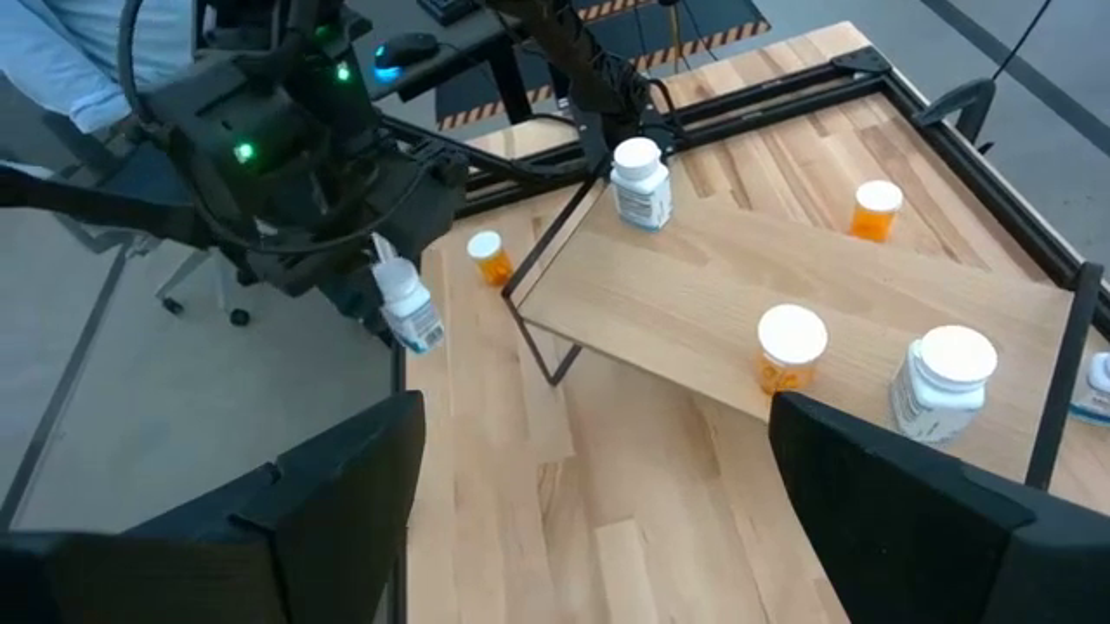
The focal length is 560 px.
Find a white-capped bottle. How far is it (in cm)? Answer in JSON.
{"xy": [410, 314], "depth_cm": 48.2}
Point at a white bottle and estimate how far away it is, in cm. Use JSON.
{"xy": [939, 390], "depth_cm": 34.5}
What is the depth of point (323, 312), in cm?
203.8
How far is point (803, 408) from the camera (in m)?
0.095
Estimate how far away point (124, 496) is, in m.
1.788
